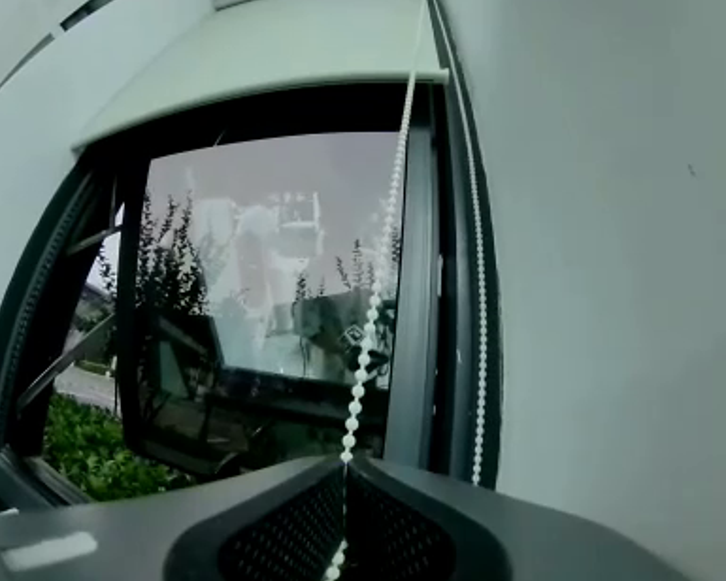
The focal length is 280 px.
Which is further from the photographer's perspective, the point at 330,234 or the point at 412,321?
the point at 330,234

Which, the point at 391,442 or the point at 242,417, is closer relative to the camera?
the point at 391,442

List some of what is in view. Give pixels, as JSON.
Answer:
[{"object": "roller blind", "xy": [297, 46]}, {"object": "bead chain", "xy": [379, 265]}]

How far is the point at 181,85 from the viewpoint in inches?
14.85

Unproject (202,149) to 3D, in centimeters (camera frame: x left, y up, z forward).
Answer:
(36.4, 33.3, 58.2)

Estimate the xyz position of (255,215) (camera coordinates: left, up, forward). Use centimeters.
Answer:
(21.2, 15.1, 54.4)

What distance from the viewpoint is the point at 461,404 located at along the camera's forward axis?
7.10 inches

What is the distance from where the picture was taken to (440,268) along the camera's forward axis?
0.27 meters

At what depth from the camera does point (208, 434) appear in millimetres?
509

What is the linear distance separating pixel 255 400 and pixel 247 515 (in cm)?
51.0

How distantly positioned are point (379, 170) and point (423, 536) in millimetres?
540

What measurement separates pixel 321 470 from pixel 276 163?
58.8 cm

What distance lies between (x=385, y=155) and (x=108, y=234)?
62.7 cm

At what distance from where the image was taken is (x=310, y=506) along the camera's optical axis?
7.4 centimetres

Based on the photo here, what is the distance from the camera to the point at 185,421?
20.39 inches

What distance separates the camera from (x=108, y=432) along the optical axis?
2.283ft

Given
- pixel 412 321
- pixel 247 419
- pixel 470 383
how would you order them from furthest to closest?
1. pixel 247 419
2. pixel 412 321
3. pixel 470 383

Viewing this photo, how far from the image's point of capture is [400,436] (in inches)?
8.28
